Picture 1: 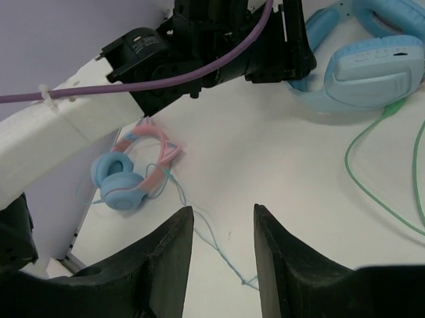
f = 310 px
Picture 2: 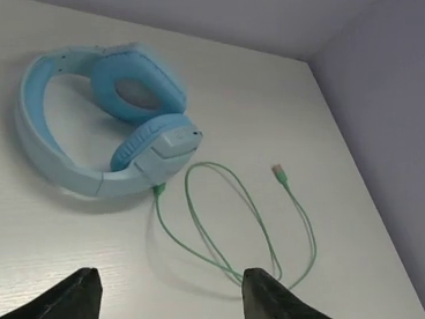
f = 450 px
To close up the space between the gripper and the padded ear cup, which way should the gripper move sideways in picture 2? left
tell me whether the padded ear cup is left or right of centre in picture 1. right
